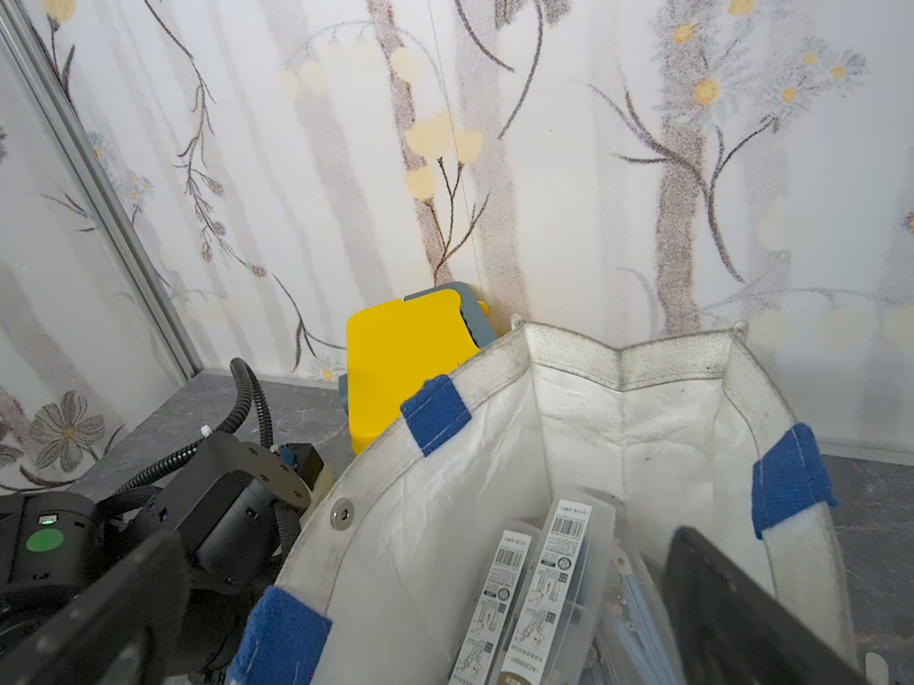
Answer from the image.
Prompt: side-to-side offset of the bag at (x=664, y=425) from fingertips
Response: For the bag: 15.3cm to the right.

Prompt: What's the along-axis gap between the gripper tips and the bag?
Response: Around 17.1cm forward.

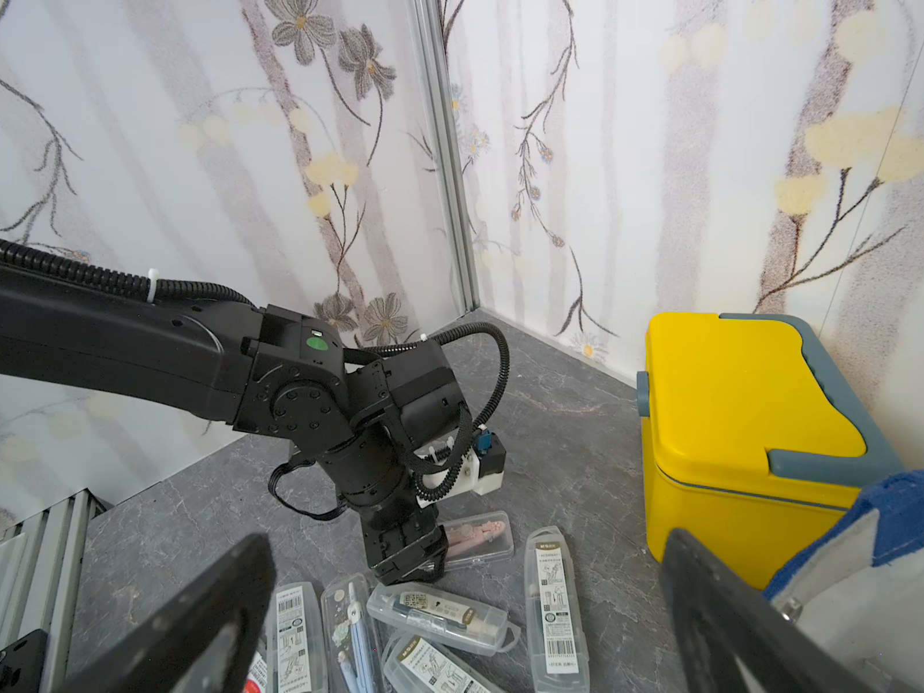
Prompt: side-to-side offset of the yellow box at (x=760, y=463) from fingertips
Response: For the yellow box: 22.5cm to the right.

Prompt: What's the along-axis gap between the gripper tips and the yellow box?
Response: Around 16.1cm forward.

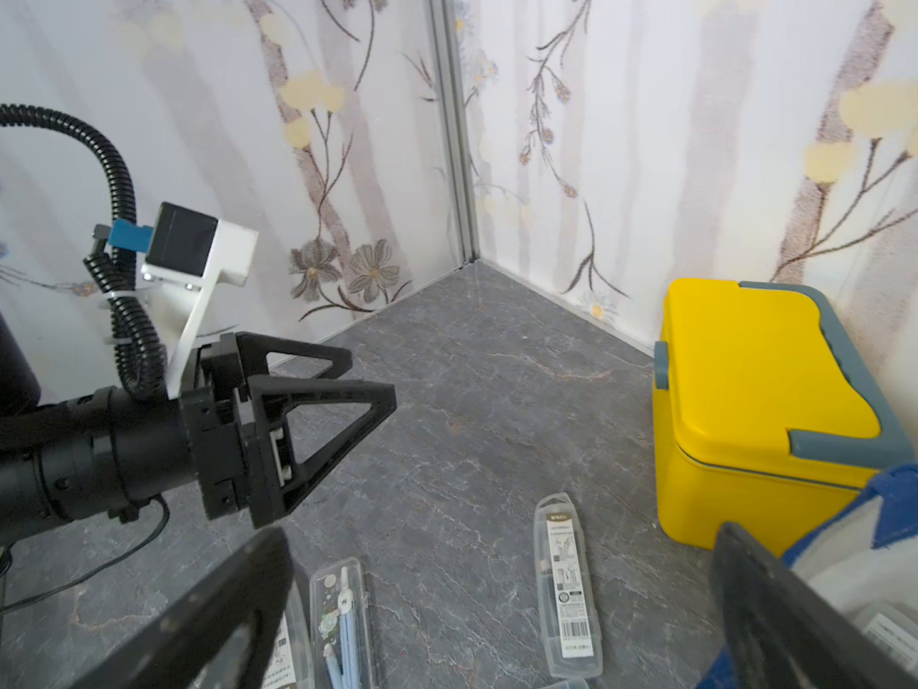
Prompt: side-to-side offset of the long white label at (x=564, y=552) from fingertips
Response: For the long white label at (x=564, y=552): 6.7cm to the right.

Prompt: What's the along-axis gap between the gripper tips and the long white label at (x=564, y=552)?
Response: Around 19.9cm forward.

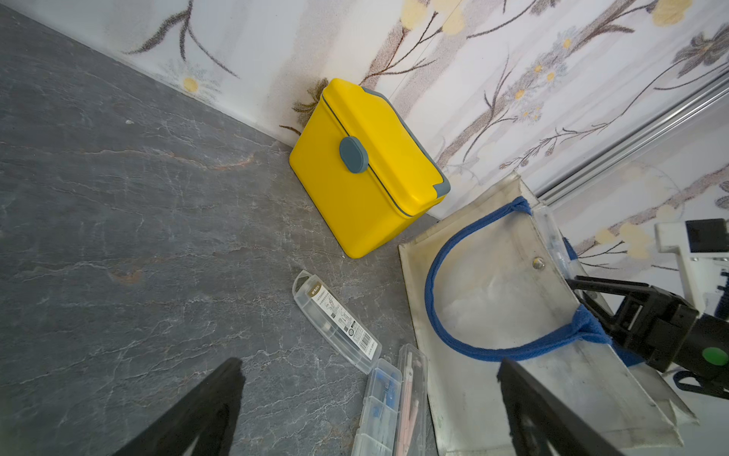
Prompt: side-to-side offset of the blue strap handle at (x=583, y=328) from fingertips
Response: For the blue strap handle at (x=583, y=328): 19.3cm to the right.

Prompt: What's the along-axis gap between the gripper tips and the yellow box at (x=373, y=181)?
Response: Around 25.8cm forward.

